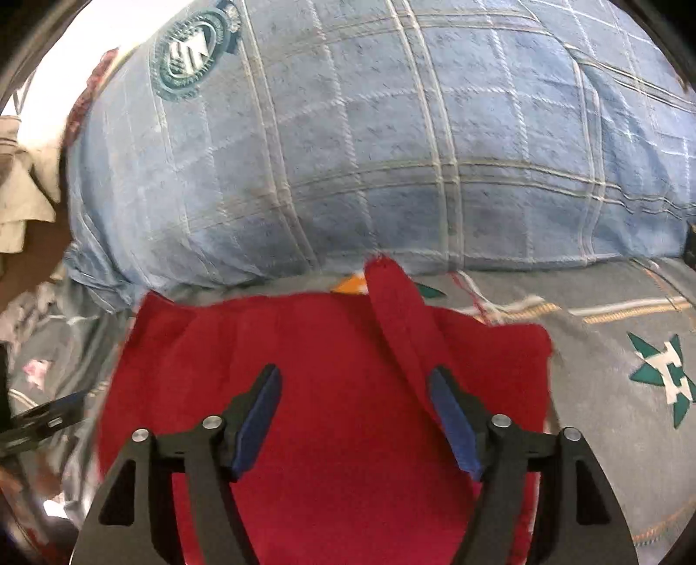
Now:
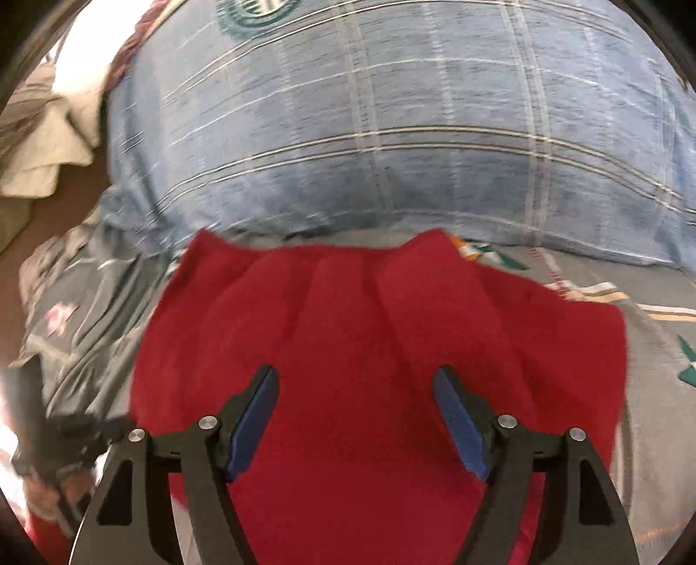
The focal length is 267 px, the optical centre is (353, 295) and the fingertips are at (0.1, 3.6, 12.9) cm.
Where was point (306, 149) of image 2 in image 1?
[231, 209]
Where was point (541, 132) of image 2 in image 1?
[446, 156]
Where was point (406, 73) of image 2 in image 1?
[309, 122]
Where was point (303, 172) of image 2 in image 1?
[232, 230]
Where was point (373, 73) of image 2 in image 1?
[280, 127]
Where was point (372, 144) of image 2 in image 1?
[285, 199]
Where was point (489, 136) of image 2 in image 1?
[393, 172]
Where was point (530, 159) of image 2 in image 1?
[438, 186]
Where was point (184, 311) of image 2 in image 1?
[141, 365]
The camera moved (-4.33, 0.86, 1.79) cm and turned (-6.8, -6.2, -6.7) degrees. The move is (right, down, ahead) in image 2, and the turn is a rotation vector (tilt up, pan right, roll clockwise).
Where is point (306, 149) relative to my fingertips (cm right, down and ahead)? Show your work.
Same point in image 1: (231, 209)
Lens distortion: too large to triangulate
Depth ~ 23.4 cm
Right of the camera ~ -4.7 cm
Down from the camera ~ -14.5 cm
From the fingertips = (right, down, depth) - fingertips = (-4.7, -14.5, 23.4) - (0.1, 3.6, 12.9) = (-4.8, -18.1, 10.5) cm
Would the fingertips close on that exact spot? no
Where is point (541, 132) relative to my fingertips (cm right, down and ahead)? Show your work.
Same point in image 1: (446, 156)
Lens distortion: too large to triangulate
Depth ~ 14.4 cm
Right of the camera ~ 15.2 cm
Down from the camera ~ -13.2 cm
From the fingertips = (right, down, depth) - fingertips = (15.2, -13.2, 14.4) - (0.1, 3.6, 12.9) = (15.1, -16.8, 1.5) cm
Would the fingertips close on that exact spot? no
